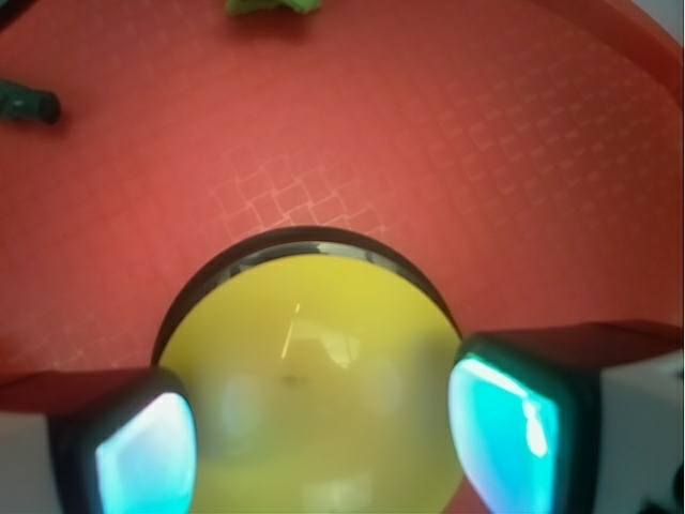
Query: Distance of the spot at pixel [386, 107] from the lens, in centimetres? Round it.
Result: 11
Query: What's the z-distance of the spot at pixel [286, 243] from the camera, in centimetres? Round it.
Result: 8
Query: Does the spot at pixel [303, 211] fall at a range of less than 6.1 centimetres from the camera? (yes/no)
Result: No
